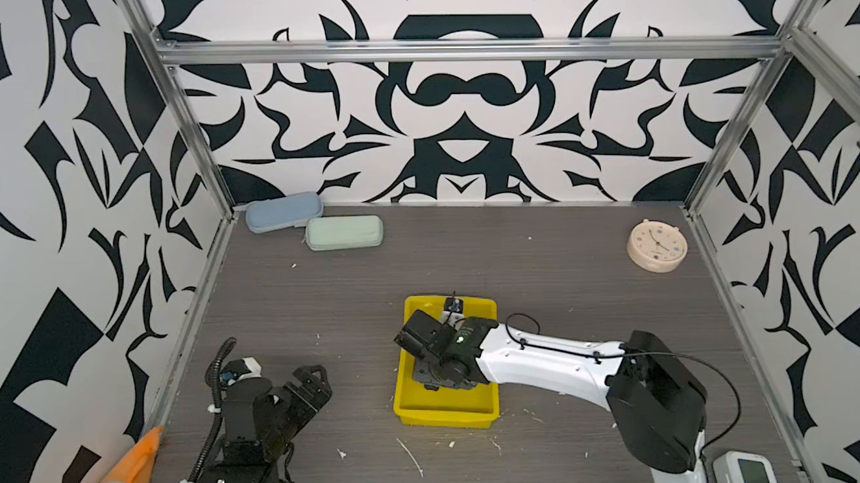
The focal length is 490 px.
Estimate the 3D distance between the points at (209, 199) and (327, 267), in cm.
37.1
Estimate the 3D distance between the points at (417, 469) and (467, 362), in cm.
31.3
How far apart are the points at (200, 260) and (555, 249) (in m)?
0.846
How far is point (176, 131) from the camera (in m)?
1.067
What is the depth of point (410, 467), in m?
0.842
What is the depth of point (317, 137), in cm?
113.5
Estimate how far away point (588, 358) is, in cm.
53.9
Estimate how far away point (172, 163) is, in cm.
103.5
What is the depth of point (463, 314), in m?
0.837
